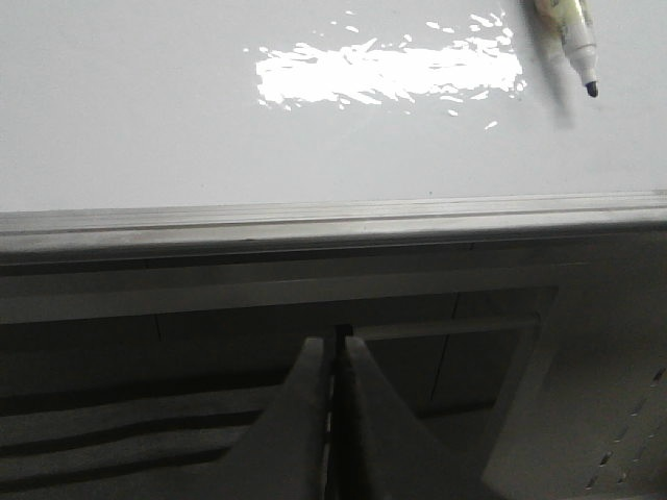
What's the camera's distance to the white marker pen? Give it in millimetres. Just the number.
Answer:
265
